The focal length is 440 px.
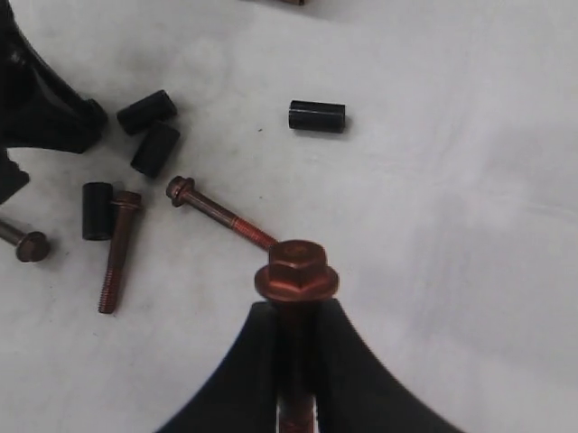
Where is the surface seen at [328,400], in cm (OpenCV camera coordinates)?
(0.7, 3.7, 8.2)

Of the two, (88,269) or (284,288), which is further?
(88,269)

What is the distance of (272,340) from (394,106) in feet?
0.690

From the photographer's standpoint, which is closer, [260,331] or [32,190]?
[260,331]

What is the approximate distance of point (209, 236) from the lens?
10.56 inches

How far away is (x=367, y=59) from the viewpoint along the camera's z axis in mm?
282

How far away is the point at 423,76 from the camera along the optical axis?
0.276 metres

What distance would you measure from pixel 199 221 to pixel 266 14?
14.4cm

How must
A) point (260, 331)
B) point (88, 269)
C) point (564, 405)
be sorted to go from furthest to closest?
point (88, 269)
point (564, 405)
point (260, 331)

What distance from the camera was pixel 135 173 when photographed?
282 millimetres

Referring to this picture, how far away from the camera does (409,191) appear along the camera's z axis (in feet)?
0.859

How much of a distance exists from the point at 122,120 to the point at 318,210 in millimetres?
133

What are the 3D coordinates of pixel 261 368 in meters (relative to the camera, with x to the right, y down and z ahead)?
(-0.006, 0.032, 0.084)

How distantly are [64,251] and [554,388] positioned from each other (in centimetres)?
28.8

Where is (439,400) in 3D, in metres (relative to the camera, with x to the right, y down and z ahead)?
(0.078, 0.107, 0.237)

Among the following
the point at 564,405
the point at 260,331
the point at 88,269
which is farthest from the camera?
the point at 88,269

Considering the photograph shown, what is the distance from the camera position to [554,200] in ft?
0.827

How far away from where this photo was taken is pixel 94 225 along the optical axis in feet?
0.862

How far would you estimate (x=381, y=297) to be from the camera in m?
0.251

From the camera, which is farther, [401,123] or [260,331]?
[401,123]

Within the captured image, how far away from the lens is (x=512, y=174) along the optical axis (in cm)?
25.8

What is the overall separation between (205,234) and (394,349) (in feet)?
0.416

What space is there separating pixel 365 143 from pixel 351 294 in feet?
0.297
